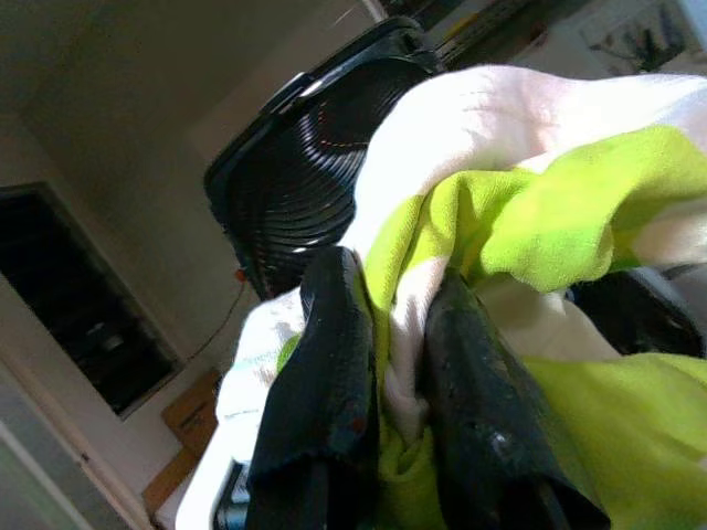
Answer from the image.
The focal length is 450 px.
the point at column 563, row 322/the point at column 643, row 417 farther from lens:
The point at column 563, row 322
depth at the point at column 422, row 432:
68 mm
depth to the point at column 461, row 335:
67 mm
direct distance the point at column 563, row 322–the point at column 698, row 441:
38 mm
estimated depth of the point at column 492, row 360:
62 mm
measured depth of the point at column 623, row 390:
80 mm
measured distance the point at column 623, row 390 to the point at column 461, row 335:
37 mm
